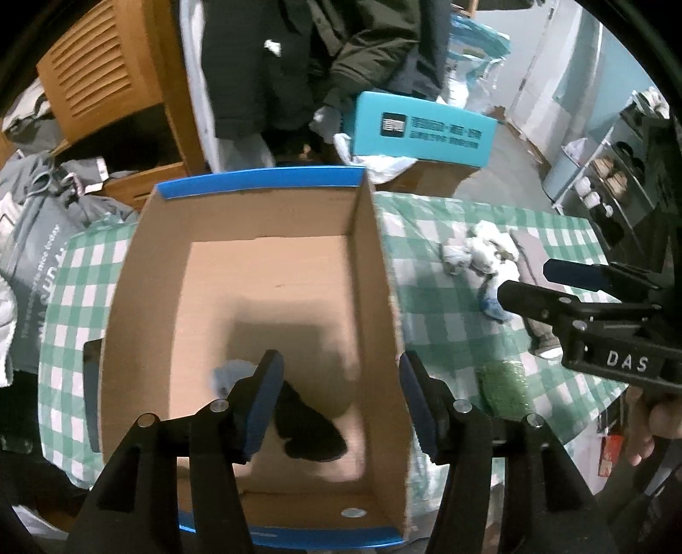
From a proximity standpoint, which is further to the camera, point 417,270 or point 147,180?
point 147,180

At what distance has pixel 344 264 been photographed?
12.21 inches

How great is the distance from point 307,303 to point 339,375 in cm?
8.6

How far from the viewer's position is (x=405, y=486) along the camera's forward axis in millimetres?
123

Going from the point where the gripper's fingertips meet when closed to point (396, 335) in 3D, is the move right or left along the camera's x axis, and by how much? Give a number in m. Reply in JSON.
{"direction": "right", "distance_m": 0.036}

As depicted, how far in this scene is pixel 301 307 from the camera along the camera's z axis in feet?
0.936

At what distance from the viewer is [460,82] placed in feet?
1.331

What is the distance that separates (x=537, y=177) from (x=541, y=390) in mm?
1474

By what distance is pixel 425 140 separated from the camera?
0.465 metres

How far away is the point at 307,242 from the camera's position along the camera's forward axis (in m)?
0.319

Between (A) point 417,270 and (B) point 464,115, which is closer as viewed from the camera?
(A) point 417,270

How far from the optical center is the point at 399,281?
0.293 m

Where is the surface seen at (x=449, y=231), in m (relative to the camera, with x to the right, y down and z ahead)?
(0.159, -0.081, 0.349)

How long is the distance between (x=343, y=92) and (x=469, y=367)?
1.609 feet

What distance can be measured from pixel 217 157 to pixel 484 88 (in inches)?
27.29

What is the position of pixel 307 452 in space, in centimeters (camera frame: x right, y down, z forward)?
(-2.8, 14.5, 19.5)

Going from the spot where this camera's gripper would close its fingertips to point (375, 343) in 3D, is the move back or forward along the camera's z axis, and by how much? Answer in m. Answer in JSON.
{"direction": "forward", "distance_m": 0.086}

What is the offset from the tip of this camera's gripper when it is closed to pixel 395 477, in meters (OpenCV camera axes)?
(0.039, 0.097, 0.012)

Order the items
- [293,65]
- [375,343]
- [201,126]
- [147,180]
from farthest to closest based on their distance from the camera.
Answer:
1. [147,180]
2. [201,126]
3. [293,65]
4. [375,343]

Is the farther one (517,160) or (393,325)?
(517,160)

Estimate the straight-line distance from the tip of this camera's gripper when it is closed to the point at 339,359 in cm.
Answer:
13.9

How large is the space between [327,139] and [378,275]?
1.640 ft

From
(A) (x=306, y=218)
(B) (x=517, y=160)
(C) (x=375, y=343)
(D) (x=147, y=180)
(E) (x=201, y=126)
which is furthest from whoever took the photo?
(B) (x=517, y=160)

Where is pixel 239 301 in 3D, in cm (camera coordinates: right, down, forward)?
(-11.4, 1.6, 28.3)

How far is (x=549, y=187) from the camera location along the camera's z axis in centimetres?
101.4

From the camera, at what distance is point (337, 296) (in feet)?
0.962

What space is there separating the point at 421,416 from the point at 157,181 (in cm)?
86.9
